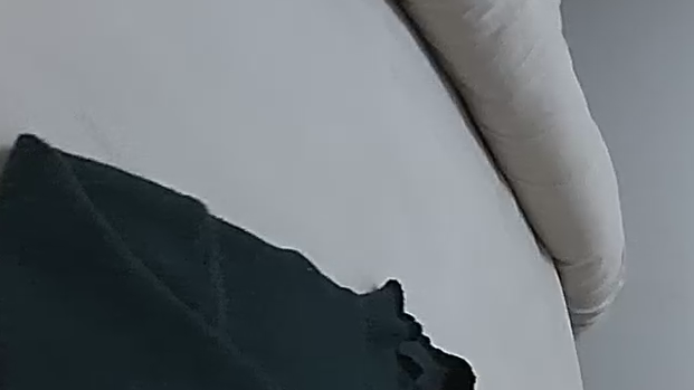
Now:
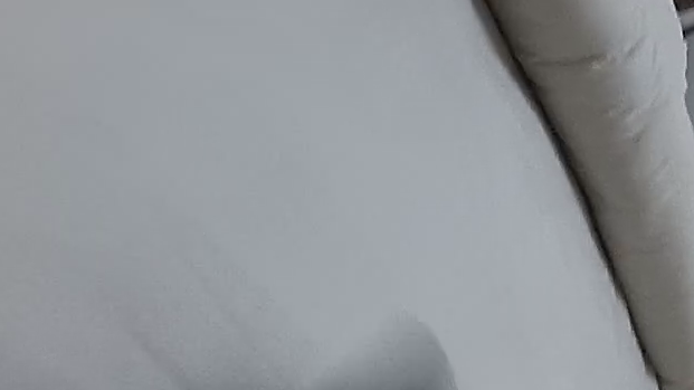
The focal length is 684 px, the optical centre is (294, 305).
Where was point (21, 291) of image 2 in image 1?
[2, 80]
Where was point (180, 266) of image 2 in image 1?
[100, 82]
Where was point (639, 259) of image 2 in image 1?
[515, 146]
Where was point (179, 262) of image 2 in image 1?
[99, 79]
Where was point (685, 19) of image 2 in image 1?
out of view
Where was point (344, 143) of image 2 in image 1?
[217, 21]
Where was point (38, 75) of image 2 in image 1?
out of view
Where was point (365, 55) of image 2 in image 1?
out of view
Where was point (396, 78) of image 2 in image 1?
out of view
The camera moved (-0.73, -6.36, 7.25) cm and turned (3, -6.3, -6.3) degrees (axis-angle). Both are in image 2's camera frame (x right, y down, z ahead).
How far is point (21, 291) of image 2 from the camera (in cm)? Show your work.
Match in image 1: (2, 80)
Lens distortion: too large to triangulate
Depth by eye ≈ 12.6 cm
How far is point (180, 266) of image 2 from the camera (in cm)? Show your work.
Match in image 1: (100, 82)
Lens distortion: too large to triangulate
Depth by eye ≈ 16.5 cm
